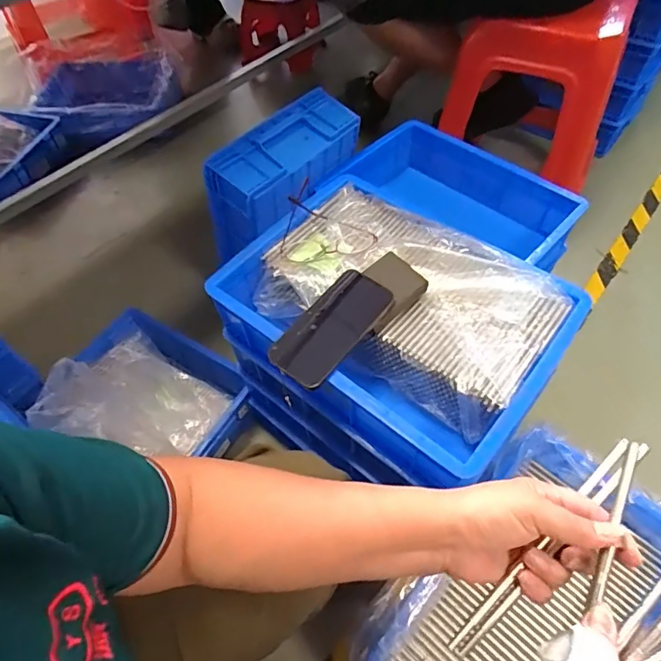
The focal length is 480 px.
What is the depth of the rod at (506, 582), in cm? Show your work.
Edge pixels: (629, 441), (453, 649)
Actual size across the view ≈ 20.8 cm
Size in the image = sqrt((629 - 453)^2 + (649 - 441)^2) = 272 px
Distance from the camera = focal length * actual size / size in the image = 480 * 20.8 / 272 = 36.7 cm
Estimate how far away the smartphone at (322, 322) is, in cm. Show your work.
Edge pixels: (373, 281), (287, 375)
Actual size across the view ≈ 15.4 cm
Size in the image = sqrt((373 - 287)^2 + (375 - 281)^2) = 127 px
Distance from the camera = focal length * actual size / size in the image = 480 * 15.4 / 127 = 58.2 cm
